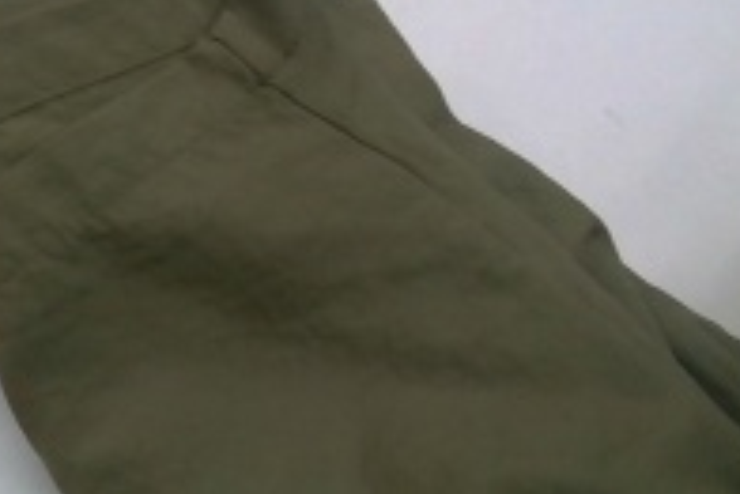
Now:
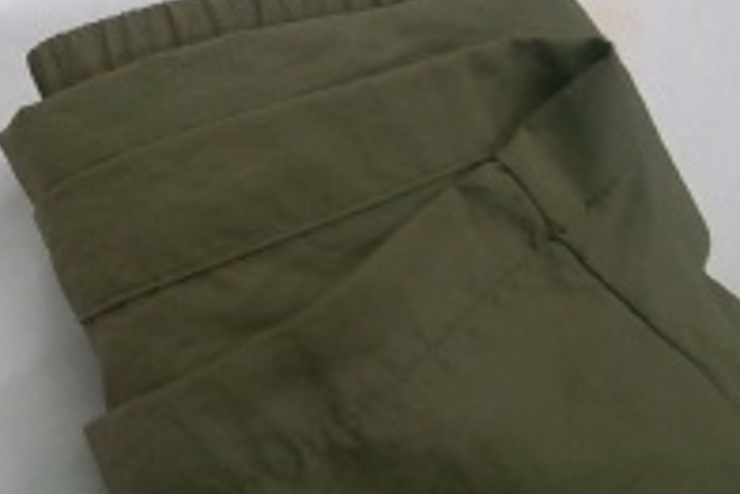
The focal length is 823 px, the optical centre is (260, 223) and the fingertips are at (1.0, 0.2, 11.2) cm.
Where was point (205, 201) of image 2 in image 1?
out of view
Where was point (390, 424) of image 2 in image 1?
[131, 212]
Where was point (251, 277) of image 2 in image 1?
[21, 127]
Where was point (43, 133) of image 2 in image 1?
out of view
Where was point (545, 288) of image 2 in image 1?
[262, 120]
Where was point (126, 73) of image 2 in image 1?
out of view
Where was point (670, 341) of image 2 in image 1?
[370, 146]
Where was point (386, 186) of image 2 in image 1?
[122, 61]
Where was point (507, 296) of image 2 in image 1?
[230, 127]
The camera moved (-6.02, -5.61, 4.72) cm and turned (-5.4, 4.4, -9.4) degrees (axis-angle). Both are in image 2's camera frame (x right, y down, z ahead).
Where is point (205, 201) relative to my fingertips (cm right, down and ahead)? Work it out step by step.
Match in image 1: out of view, so can't triangulate
Estimated depth ≈ 12.7 cm
Right of the camera = (x - centre x) * depth / focal length = (205 - 260) * 12.7 / 823 = -0.8 cm
Down from the camera = (y - centre y) * depth / focal length = (201 - 223) * 12.7 / 823 = -0.3 cm
Offset = (right, down, depth) - fingertips = (-0.8, -0.3, 12.7) - (1.0, 0.2, 11.2) = (-1.8, -0.5, 1.5) cm
Is that point where the fingertips would close? no
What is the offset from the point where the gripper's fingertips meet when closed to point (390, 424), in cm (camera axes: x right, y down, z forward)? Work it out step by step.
Match in image 1: (131, 212)
Lens distortion: small
With the camera's turn undone = (131, 212) rotated by (5.4, -4.4, 9.4) degrees = (74, 107)
Disparity in y = 107 - 424 = -317 px
Pixels from centre = 107 - 223 = -116 px
Depth = (focal length * move down - pixels from centre * move ahead) / disparity = (823 * (-5.61) - (-116) * 4.72) / (-317) = (-4617.03 - (-547.52)) / (-317) = -4069.51 / (-317) = 12.8 cm
Right of the camera = (x - centre x) * depth / focal length = (390 - 260) * 12.8 / 823 = 2.0 cm
Down from the camera = (y - centre y) * depth / focal length = (424 - 223) * 12.8 / 823 = 3.1 cm
Offset = (right, down, depth) - fingertips = (2.0, 3.1, 12.8) - (1.0, 0.2, 11.2) = (1.0, 2.9, 1.6) cm
Is that point where the fingertips would close? no
